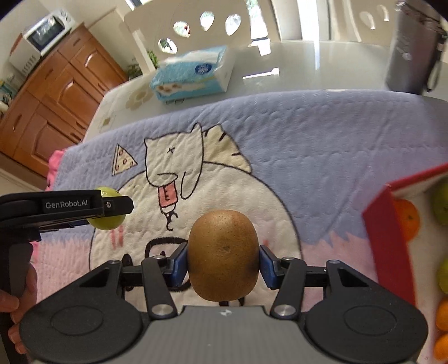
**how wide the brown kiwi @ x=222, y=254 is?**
approximately 4.1 centimeters

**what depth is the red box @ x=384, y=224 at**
approximately 12.7 centimeters

